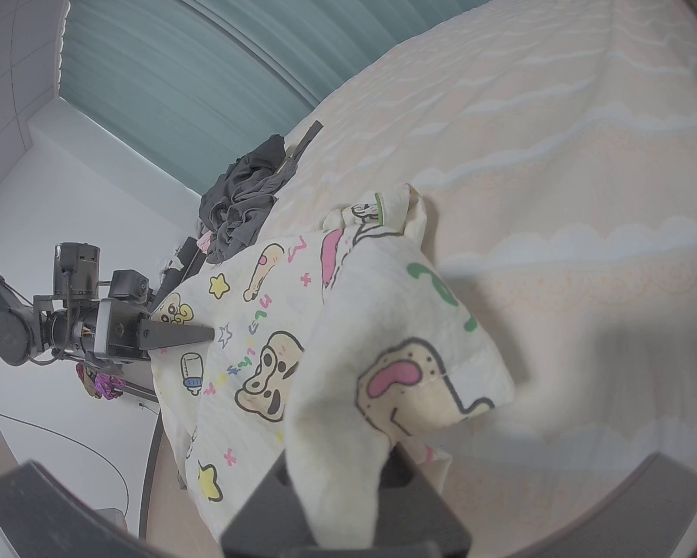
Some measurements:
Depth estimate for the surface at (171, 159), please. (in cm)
164 cm
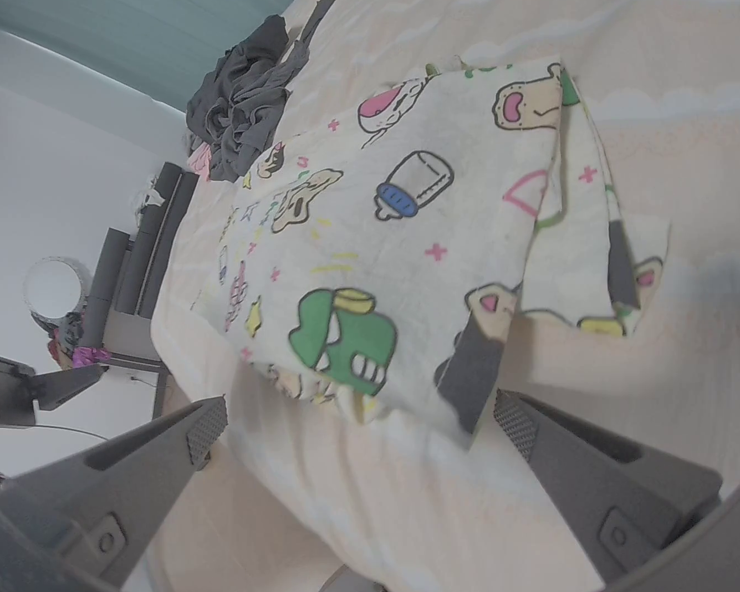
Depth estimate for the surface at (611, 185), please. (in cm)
8 cm
